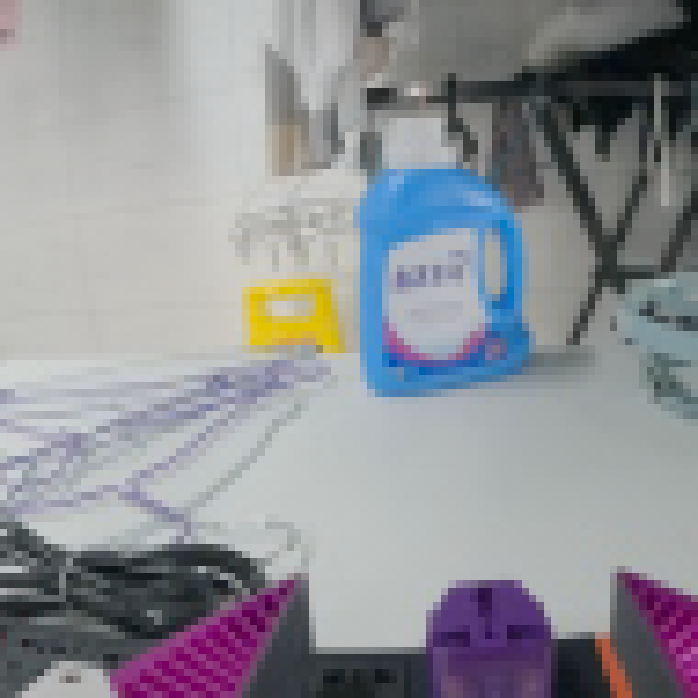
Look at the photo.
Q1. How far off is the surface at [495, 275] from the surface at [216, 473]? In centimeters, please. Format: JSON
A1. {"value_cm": 29.2}

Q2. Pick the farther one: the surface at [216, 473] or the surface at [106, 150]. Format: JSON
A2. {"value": "surface at [106, 150]"}

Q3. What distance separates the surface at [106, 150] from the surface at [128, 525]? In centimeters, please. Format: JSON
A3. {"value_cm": 167.9}

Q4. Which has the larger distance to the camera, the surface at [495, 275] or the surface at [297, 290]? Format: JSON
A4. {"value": "surface at [297, 290]"}

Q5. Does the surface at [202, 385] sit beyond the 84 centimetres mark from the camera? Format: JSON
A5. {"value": false}

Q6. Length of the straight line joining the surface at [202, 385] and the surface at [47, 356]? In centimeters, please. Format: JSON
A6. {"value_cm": 175.5}

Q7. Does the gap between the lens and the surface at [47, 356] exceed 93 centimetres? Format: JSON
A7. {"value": true}

